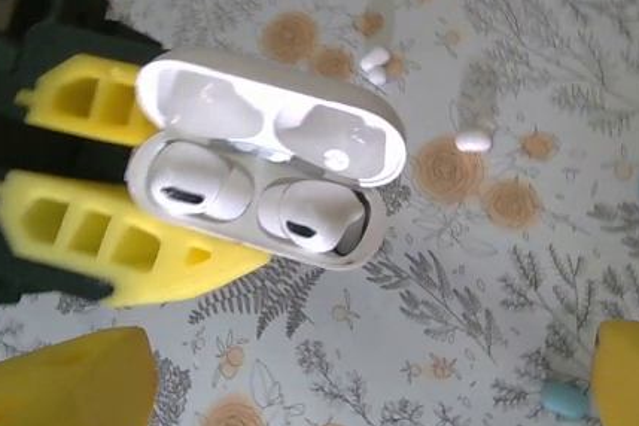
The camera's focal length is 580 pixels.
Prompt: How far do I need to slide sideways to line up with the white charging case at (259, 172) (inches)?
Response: About 1.0 in left.

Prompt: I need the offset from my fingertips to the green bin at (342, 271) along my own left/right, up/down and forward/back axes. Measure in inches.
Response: I can't see the green bin here.

